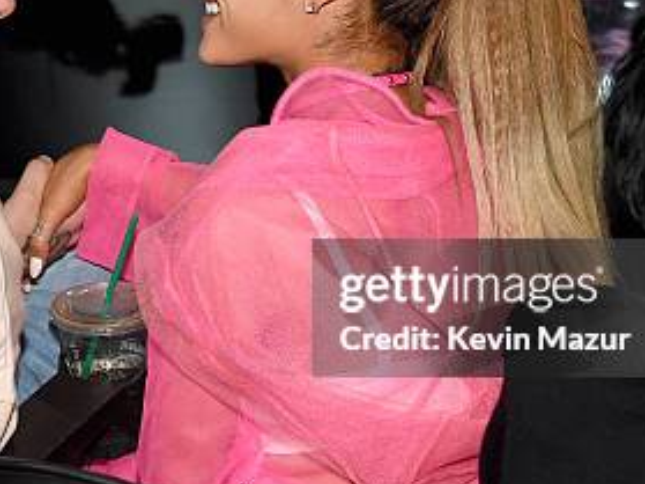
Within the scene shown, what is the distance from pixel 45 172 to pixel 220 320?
18.5 inches

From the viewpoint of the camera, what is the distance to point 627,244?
1.03 metres

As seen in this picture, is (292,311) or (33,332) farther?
(33,332)

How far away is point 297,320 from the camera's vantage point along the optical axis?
1.28 metres

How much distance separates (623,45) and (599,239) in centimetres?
210

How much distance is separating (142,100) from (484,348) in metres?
1.99

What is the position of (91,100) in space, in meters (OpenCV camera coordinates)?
(-0.50, -0.31, 3.26)

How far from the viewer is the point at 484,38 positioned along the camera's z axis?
134cm

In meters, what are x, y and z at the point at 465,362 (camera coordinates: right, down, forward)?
(0.13, 0.11, 1.36)

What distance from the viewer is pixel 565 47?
1365 millimetres

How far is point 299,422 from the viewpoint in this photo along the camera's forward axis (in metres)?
1.33

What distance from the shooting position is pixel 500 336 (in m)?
1.37

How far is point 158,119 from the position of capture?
3150mm

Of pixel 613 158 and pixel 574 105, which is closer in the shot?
pixel 613 158

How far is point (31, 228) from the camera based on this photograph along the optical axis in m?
1.63

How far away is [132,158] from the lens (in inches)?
62.7

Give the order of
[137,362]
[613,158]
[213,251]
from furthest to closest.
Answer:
[137,362] → [213,251] → [613,158]

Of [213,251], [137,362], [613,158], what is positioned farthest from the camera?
[137,362]

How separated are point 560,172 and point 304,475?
35 centimetres

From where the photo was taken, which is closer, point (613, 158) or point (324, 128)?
point (613, 158)

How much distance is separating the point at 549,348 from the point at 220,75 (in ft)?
7.63

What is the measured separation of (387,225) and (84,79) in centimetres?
219

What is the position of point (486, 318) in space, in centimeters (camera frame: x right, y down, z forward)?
(14, 7, 136)
